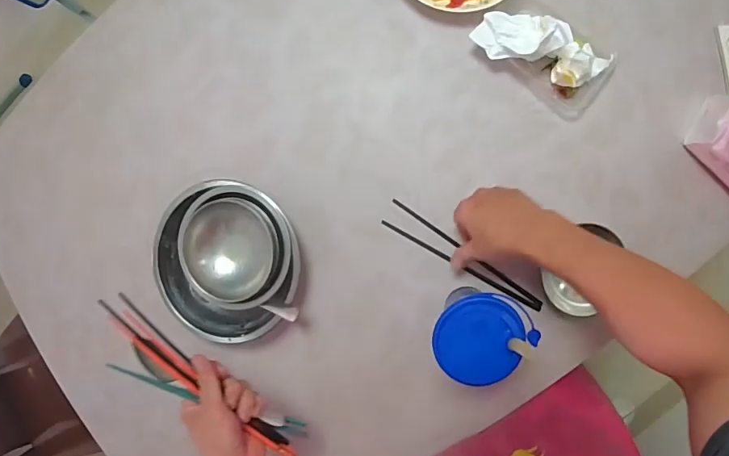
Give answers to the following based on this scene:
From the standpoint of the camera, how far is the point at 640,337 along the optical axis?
0.370 m

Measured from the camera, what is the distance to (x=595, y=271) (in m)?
0.420

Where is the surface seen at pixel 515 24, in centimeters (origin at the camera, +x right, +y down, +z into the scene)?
(18.5, -25.8, 56.7)

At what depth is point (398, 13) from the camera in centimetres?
62.8

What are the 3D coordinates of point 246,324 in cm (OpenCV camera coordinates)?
(-15.7, 12.5, 63.5)

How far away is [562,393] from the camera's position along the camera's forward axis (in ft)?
1.936

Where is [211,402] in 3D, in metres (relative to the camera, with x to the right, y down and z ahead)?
(-0.151, 0.167, 0.444)

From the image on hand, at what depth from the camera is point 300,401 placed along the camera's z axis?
65.9cm

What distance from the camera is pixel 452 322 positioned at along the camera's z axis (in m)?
0.448

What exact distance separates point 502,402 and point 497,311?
0.847 ft

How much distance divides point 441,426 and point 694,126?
1.819 ft

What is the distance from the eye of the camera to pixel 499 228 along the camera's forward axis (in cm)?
48.9

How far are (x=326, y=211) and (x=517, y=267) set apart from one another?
0.259m

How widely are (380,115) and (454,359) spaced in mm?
333

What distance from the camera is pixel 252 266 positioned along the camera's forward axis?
0.607m

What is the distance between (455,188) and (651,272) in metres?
0.292

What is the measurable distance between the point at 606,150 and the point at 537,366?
0.999 ft

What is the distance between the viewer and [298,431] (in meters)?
0.541
